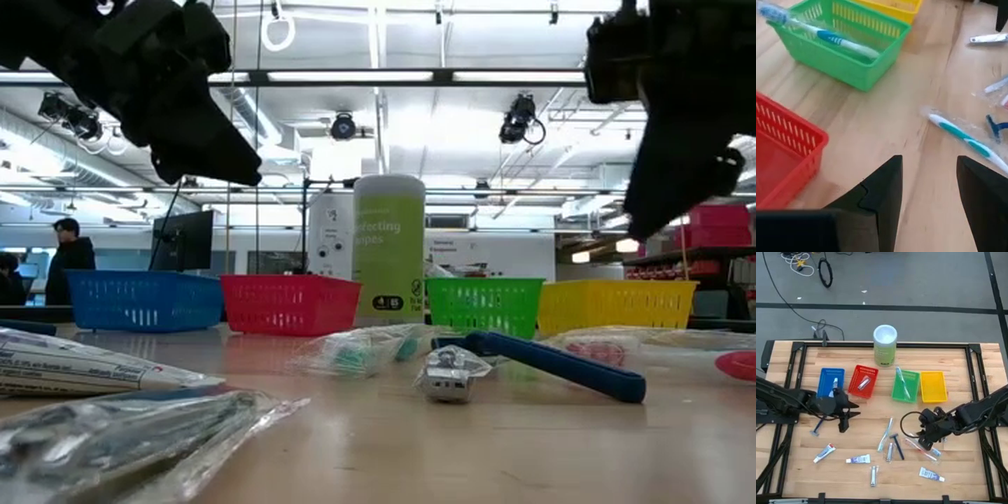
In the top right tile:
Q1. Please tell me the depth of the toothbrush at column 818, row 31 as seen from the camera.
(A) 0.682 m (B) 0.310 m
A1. B

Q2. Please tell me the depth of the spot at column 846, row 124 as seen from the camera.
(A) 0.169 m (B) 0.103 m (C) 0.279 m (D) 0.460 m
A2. C

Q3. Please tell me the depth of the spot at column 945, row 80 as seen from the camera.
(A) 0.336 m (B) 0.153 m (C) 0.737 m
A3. A

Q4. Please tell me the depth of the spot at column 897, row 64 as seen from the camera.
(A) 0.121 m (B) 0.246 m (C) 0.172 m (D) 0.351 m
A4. D

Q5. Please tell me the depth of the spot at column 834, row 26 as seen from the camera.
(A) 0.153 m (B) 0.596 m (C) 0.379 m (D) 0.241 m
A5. C

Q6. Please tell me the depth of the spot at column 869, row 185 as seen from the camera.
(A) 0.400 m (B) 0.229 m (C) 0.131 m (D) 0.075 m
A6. D

